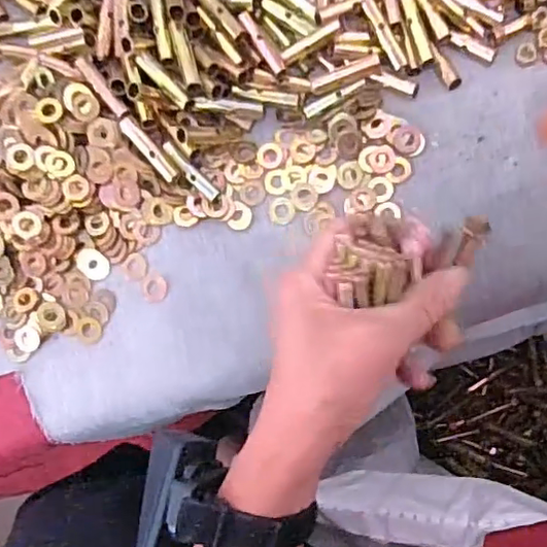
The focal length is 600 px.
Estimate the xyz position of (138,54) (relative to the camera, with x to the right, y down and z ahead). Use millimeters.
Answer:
(-75, -121, 396)

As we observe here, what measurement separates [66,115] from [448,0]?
240 millimetres

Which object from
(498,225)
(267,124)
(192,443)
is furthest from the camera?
(267,124)

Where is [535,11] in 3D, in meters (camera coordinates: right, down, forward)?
(0.159, -0.151, 0.385)

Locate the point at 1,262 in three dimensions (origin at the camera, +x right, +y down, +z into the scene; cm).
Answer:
(-16.9, -0.1, 41.0)

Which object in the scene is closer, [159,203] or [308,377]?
[308,377]

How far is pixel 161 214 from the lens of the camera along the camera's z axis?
1.312 feet

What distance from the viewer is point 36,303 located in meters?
0.404

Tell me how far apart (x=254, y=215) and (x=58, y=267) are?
128mm

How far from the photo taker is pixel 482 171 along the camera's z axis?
1.246 feet

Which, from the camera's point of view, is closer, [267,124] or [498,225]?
[498,225]

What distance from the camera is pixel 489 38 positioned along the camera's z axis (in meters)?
0.390

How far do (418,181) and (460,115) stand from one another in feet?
0.155

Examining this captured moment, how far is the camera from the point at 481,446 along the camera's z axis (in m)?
0.563

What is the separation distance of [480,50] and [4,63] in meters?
0.302

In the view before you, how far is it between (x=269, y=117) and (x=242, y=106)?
0.069 feet

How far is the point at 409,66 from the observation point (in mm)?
395

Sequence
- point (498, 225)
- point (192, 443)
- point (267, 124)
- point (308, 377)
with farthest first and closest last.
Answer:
point (267, 124), point (498, 225), point (192, 443), point (308, 377)

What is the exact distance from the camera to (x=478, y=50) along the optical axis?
0.389 meters

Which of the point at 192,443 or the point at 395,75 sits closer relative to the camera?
the point at 192,443

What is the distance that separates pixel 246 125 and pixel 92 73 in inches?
3.70

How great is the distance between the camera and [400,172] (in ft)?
1.275

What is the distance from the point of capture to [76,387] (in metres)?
0.393
